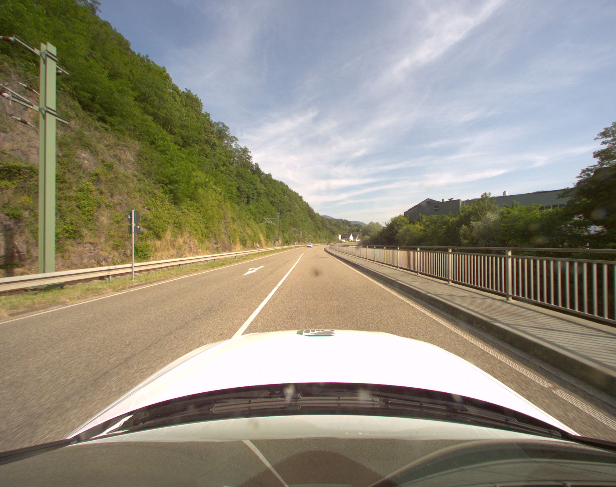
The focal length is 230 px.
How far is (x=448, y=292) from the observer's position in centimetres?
610

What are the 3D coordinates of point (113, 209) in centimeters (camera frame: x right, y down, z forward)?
(-1580, -257, 1837)

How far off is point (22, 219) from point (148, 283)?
915 cm

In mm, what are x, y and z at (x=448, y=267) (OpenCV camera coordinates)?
(4474, 835, 7559)

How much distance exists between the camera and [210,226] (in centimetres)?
3445

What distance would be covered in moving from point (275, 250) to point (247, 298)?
31.0 metres

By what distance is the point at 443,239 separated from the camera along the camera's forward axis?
4390cm

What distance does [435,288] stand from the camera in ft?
21.9

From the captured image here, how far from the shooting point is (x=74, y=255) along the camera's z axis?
1412 cm

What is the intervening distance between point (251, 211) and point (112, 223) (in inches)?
1836

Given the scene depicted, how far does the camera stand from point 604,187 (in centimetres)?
2502

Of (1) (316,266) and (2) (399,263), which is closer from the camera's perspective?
(2) (399,263)

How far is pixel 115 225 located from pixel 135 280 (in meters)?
12.7

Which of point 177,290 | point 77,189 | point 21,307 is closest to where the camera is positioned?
point 21,307

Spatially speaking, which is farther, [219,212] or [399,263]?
[219,212]

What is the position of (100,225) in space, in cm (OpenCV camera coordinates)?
(-1464, -116, 1593)

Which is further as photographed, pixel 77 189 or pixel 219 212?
pixel 219 212

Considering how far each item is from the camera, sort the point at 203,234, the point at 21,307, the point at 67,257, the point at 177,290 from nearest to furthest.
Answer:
1. the point at 21,307
2. the point at 177,290
3. the point at 67,257
4. the point at 203,234

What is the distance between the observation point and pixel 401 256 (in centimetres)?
1150

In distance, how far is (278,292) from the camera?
7.13 m

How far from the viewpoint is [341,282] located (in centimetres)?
875

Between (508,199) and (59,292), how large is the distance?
8706cm

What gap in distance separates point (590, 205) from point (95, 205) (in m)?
47.8
